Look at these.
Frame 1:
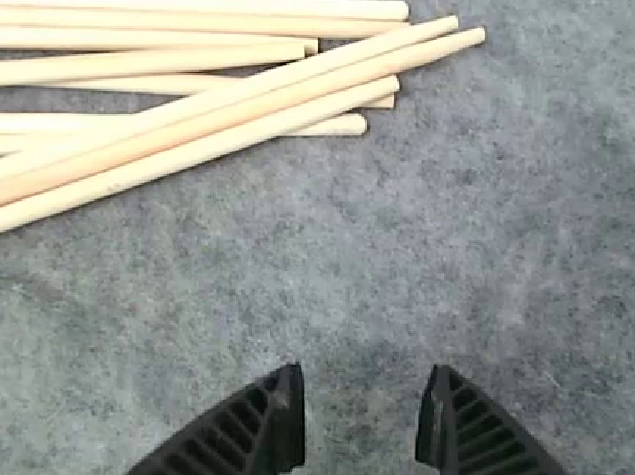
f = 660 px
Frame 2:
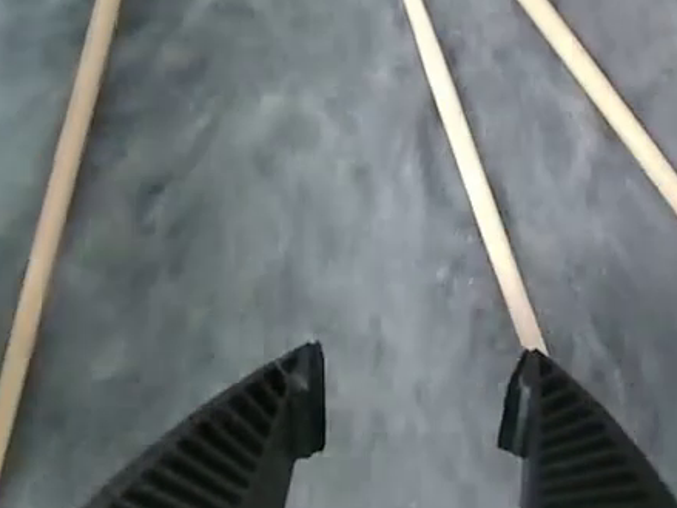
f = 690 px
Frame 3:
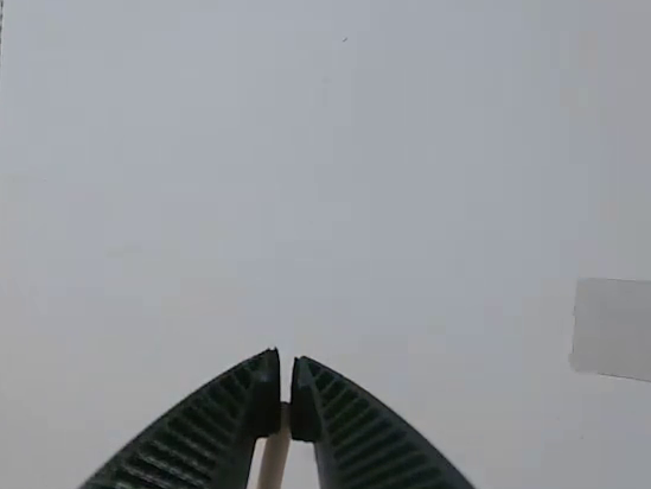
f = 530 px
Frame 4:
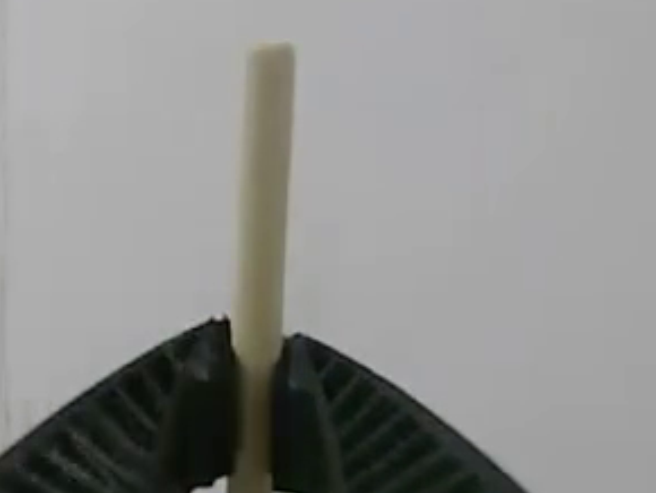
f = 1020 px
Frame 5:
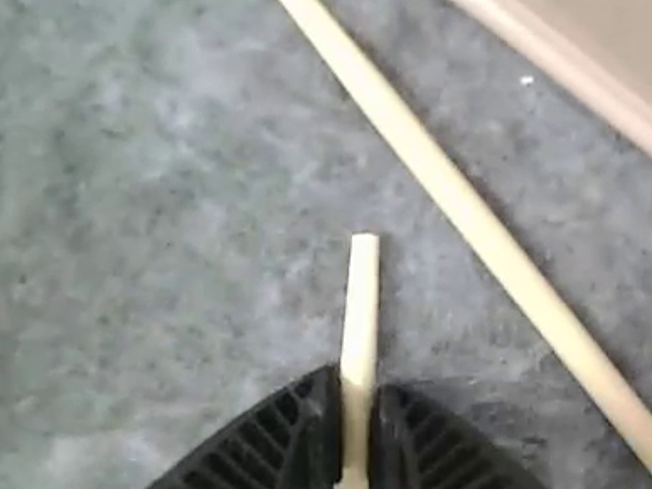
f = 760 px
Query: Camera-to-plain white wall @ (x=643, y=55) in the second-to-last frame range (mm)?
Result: Its depth is about 415 mm.
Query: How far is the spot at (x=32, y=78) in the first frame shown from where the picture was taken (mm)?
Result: That's 172 mm.
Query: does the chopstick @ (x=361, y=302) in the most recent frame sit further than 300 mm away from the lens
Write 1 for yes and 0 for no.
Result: 0
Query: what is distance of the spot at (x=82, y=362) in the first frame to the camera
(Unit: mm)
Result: 151 mm.
